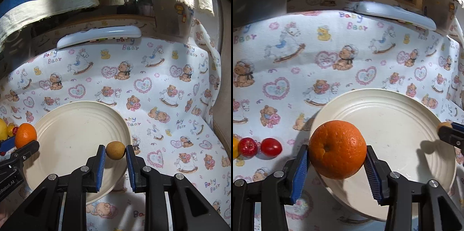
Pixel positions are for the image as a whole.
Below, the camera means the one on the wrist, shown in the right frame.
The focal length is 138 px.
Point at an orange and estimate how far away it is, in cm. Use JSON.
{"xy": [337, 149], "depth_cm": 9.2}
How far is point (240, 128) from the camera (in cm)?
17.0
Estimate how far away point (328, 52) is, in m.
0.157
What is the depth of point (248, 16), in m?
0.105
